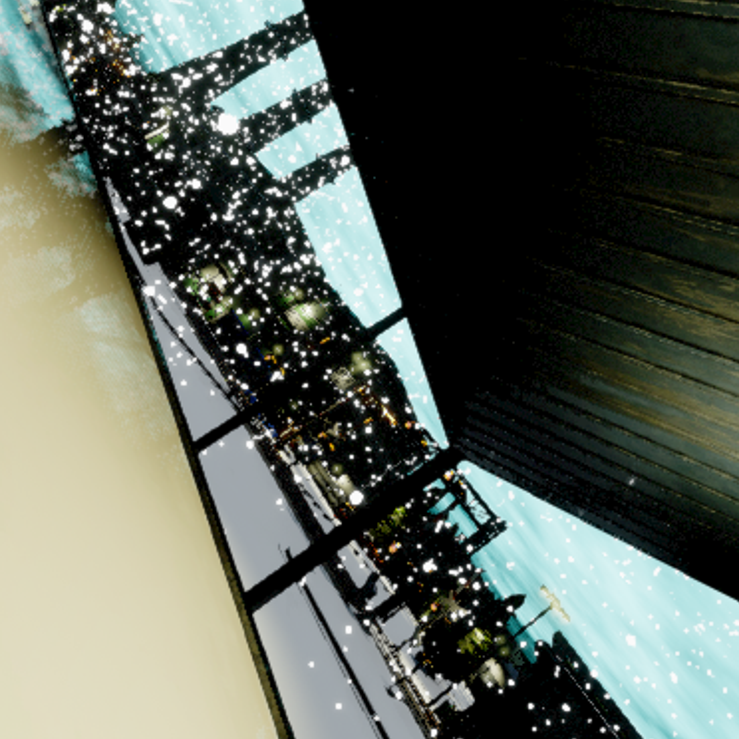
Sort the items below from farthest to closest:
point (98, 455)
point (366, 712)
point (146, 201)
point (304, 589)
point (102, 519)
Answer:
point (146, 201), point (304, 589), point (366, 712), point (98, 455), point (102, 519)

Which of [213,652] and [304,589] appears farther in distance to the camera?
[304,589]

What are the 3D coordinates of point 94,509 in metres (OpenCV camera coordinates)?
(-0.58, 0.29, 1.41)

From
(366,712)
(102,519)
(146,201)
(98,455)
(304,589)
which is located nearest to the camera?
(102,519)

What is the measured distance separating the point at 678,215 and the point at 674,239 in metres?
0.24

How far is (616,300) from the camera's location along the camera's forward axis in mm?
5279

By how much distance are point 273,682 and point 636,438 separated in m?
6.00

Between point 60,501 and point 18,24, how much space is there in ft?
11.7

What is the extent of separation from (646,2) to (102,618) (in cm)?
370

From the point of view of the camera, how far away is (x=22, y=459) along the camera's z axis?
48.6 inches

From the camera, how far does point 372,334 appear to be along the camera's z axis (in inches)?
510

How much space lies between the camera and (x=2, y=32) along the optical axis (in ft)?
10.2

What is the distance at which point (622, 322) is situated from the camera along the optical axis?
5.46 m

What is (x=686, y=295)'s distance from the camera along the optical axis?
473 centimetres

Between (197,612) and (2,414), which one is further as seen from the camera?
(197,612)

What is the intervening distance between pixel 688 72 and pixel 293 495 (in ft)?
133

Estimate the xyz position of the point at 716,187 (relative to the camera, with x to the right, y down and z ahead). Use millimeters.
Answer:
(2208, -1162, 3837)

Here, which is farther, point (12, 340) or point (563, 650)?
point (563, 650)

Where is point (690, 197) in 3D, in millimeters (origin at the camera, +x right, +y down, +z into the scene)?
(2130, -1146, 4011)

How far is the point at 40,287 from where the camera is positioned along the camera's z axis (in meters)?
1.79

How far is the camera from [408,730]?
28.6 m

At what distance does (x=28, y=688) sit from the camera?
37.0 inches

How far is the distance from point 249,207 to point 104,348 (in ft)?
234
